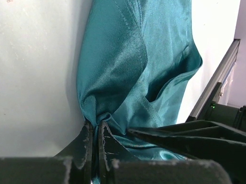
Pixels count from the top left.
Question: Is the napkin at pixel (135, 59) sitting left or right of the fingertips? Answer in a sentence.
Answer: For alignment with the napkin at pixel (135, 59), the direction of travel is right.

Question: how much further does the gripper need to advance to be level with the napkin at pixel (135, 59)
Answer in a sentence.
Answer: To be level with the napkin at pixel (135, 59), the gripper must still advance 4.6 cm.

